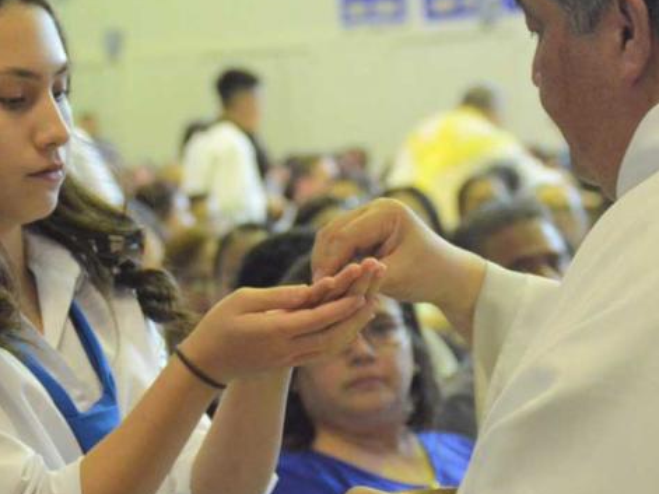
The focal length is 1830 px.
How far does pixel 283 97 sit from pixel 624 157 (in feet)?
44.6

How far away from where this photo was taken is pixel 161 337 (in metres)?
2.43

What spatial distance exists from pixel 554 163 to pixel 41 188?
940 cm

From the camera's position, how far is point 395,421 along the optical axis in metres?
3.37

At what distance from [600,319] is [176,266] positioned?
165 inches

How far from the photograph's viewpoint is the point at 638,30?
185 centimetres

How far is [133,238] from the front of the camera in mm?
2417

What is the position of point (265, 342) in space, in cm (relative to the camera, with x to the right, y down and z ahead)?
(-7, 10, 200)

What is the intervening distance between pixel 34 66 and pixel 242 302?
1.30ft

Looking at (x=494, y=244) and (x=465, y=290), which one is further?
(x=494, y=244)

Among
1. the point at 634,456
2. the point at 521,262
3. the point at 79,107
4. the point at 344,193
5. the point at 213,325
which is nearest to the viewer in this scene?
the point at 634,456

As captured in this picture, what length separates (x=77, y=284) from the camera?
7.53 feet

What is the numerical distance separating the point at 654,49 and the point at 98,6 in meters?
14.9

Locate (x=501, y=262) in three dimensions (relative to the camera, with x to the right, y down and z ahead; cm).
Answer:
(43, 4, 464)

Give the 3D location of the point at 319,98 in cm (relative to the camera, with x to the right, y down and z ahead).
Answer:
(-8, -123, 1520)

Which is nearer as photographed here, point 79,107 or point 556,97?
point 556,97

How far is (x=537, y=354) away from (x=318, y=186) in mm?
8276

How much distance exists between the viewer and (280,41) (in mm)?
15421

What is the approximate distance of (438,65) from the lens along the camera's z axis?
14.4 m

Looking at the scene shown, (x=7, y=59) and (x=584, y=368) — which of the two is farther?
(x=7, y=59)

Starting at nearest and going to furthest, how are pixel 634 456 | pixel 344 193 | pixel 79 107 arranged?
pixel 634 456 < pixel 344 193 < pixel 79 107

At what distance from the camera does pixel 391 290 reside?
2424 millimetres

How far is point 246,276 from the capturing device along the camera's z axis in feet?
12.5
